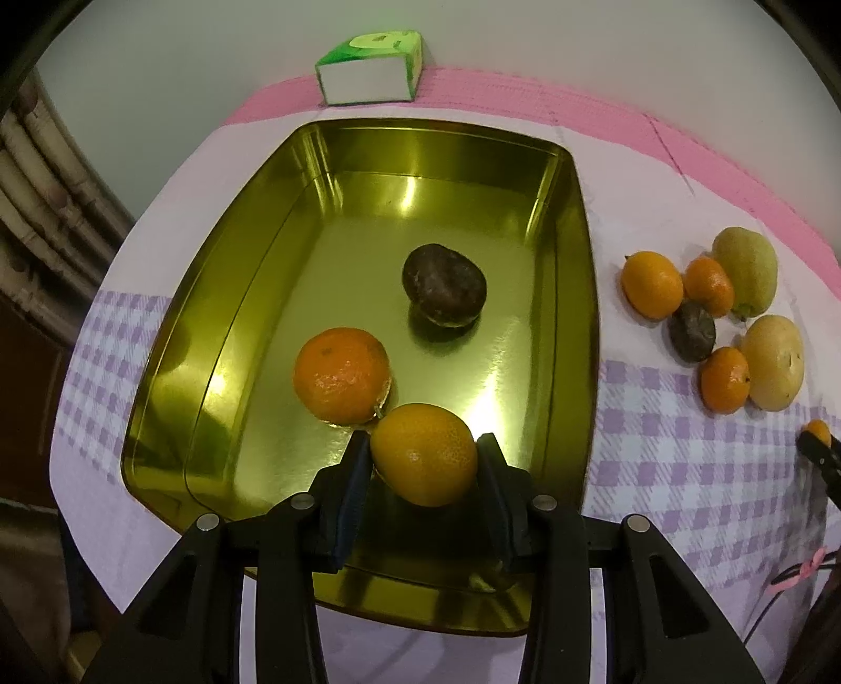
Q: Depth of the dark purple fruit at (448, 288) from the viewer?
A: 13.2 cm
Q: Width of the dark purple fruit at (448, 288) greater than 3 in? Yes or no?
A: no
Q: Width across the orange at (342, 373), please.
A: 3.8 cm
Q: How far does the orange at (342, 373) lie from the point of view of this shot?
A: 11.5 cm
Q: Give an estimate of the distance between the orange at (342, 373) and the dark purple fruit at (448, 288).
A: 5.5 cm
